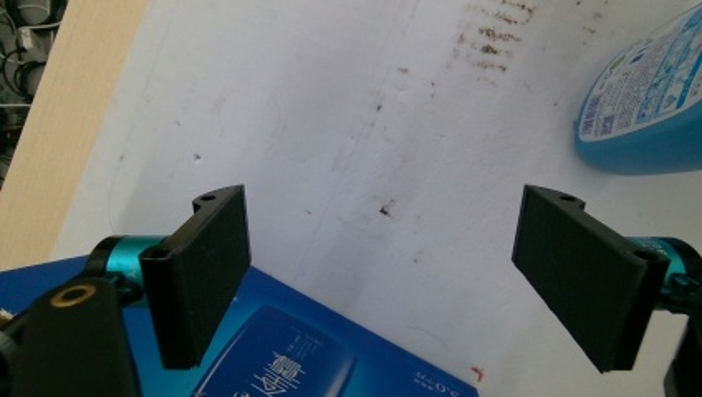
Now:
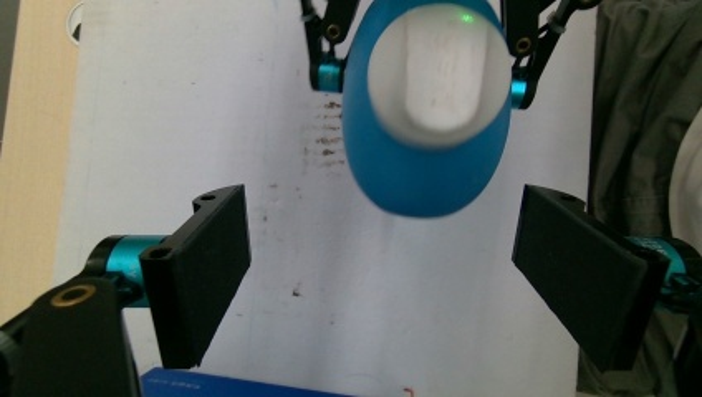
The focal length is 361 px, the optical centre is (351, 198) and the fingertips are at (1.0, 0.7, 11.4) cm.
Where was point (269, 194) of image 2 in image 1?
[394, 79]
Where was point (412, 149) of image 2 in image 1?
out of view
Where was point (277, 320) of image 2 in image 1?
[351, 233]
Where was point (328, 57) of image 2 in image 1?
out of view
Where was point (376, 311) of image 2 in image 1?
[475, 267]
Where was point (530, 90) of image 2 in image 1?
out of view
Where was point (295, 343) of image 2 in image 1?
[363, 268]
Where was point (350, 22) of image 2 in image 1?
out of view
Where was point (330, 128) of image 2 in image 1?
[504, 18]
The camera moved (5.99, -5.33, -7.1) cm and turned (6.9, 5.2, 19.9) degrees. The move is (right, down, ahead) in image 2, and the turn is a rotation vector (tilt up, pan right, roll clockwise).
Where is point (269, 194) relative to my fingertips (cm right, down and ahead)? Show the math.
Same point in image 1: (394, 79)
Lens distortion: small
With the camera's turn undone = (394, 79) rotated by (-6.9, -5.2, -19.9) degrees = (327, 123)
Disparity in y = 123 - 194 = -71 px
Pixels from centre = 123 - 198 = -75 px
Depth = (focal length * move down - pixels from centre * move ahead) / disparity = (361 * (-5.33) - (-75) * (-7.1)) / (-71) = (-1924.13 - 532.5) / (-71) = -2456.63 / (-71) = 34.6 cm
Right of the camera = (x - centre x) * depth / focal length = (269 - 351) * 34.6 / 361 = -7.9 cm
Down from the camera = (y - centre y) * depth / focal length = (194 - 198) * 34.6 / 361 = -0.4 cm
From the fingertips = (right, down, depth) - fingertips = (-7.9, -0.4, 34.6) - (1.0, 0.7, 11.4) = (-8.9, -1.1, 23.2) cm
Would the fingertips close on that exact spot? no
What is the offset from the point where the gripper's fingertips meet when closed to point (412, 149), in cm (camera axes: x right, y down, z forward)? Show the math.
Same point in image 1: out of view, so can't triangulate
Depth by eye ~ 9.1 cm
Right of the camera = (x - centre x) * depth / focal length = (412 - 351) * 9.1 / 361 = 1.5 cm
Down from the camera = (y - centre y) * depth / focal length = (149 - 198) * 9.1 / 361 = -1.2 cm
From the fingertips = (right, down, depth) - fingertips = (1.5, -1.2, 9.1) - (1.0, 0.7, 11.4) = (0.5, -1.9, -2.3) cm
Would the fingertips close on that exact spot? no
